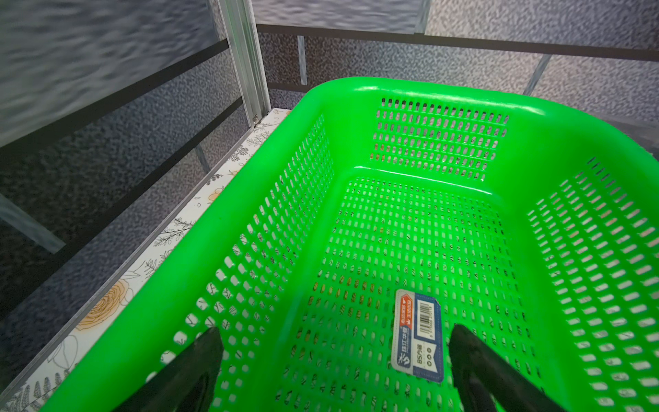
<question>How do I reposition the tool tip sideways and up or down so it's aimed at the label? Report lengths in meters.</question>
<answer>Right by 0.060 m and down by 0.072 m</answer>
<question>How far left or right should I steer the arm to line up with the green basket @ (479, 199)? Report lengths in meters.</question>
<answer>Right by 0.163 m</answer>
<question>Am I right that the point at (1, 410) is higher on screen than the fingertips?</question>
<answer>No</answer>
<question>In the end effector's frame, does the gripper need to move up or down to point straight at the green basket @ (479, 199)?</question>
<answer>Down</answer>
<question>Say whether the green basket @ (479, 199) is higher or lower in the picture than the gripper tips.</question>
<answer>Higher</answer>
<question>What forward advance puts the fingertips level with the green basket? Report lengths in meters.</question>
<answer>~0.170 m</answer>
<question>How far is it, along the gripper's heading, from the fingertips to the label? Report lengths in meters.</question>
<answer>~0.041 m</answer>
